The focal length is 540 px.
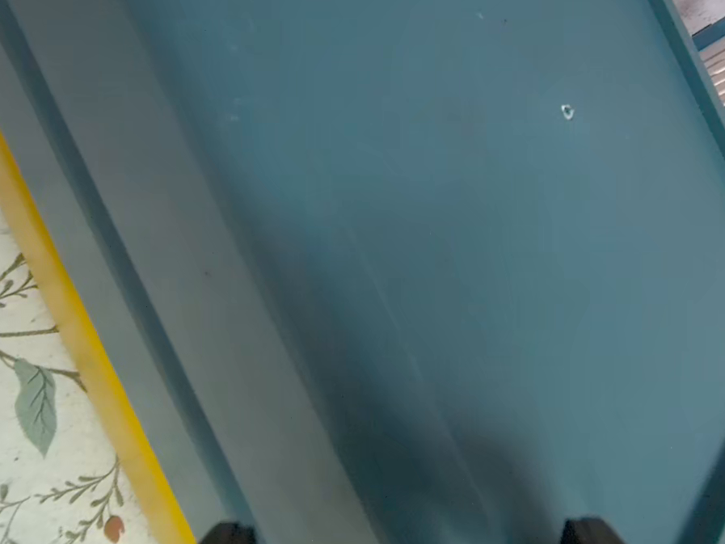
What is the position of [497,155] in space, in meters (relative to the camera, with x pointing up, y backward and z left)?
(0.025, -0.120, -0.031)

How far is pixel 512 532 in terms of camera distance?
9.2 centimetres

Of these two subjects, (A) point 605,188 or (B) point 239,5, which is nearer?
(B) point 239,5

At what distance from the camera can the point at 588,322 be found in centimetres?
11.9

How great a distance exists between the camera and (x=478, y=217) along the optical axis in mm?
112

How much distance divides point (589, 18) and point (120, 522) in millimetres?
272

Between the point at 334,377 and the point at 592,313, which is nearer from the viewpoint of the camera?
the point at 334,377

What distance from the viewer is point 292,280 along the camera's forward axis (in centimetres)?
8.2

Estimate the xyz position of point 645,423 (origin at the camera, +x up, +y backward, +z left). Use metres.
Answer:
(-0.032, -0.119, -0.064)

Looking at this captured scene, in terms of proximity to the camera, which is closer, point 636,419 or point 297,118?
point 297,118

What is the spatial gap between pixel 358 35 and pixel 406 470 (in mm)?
78

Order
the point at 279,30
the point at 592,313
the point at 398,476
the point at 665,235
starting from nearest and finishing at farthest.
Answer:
the point at 398,476
the point at 279,30
the point at 592,313
the point at 665,235

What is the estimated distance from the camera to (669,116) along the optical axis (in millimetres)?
165

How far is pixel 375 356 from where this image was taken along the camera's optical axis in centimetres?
8.2

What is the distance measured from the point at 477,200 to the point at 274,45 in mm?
49

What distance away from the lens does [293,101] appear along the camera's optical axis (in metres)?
0.10

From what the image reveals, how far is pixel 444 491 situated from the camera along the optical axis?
78mm

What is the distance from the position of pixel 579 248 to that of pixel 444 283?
0.04m

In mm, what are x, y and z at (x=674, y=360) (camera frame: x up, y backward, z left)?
(-21, -130, -79)

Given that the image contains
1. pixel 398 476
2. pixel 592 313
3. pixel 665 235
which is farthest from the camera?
pixel 665 235

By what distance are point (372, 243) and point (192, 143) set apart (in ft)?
0.11

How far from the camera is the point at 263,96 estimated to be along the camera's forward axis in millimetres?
87
